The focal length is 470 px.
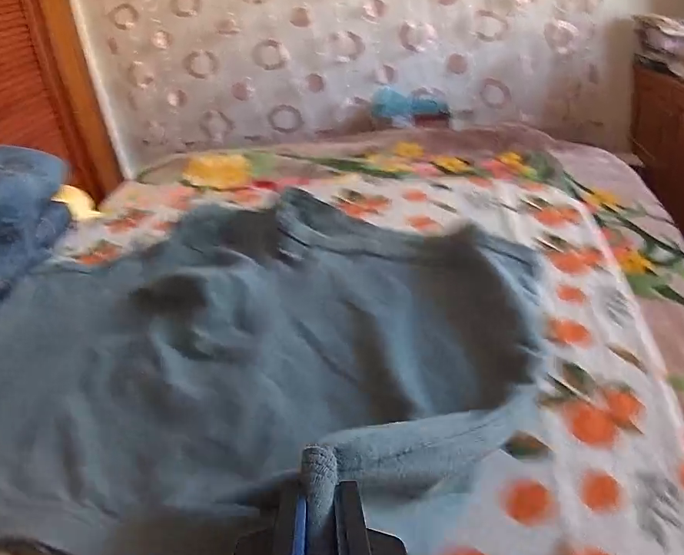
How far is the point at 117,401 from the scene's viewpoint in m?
0.223

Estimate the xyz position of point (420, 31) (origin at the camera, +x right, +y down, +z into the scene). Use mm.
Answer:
(338, -1064, 1826)

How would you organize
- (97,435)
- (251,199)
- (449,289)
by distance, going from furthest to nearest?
(251,199) > (449,289) > (97,435)

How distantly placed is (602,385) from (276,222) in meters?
0.246

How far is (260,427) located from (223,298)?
0.107 meters

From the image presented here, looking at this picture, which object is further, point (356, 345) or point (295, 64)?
point (295, 64)

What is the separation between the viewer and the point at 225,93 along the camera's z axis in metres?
2.059

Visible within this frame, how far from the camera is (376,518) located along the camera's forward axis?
14.6 centimetres

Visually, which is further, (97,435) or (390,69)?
(390,69)

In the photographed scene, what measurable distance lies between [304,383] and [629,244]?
84.9 cm

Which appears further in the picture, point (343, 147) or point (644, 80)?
point (644, 80)

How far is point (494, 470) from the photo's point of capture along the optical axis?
0.169 m

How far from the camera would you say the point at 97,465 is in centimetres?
18.8

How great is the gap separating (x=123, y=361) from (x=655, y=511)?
0.279 meters

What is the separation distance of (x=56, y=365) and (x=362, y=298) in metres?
0.194

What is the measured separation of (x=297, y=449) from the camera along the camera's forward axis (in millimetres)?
184

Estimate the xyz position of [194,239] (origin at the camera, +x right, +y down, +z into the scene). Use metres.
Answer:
(-0.115, -0.032, 0.364)

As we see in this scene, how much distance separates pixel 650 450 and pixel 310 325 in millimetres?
183

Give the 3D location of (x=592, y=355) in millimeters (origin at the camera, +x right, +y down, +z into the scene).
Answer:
(127, 34, 216)

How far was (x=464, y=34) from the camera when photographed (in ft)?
5.886

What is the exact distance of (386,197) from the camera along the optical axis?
1.258 ft

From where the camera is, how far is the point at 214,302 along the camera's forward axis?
0.915ft

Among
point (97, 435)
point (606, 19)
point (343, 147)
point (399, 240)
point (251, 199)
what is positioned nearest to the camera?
point (97, 435)
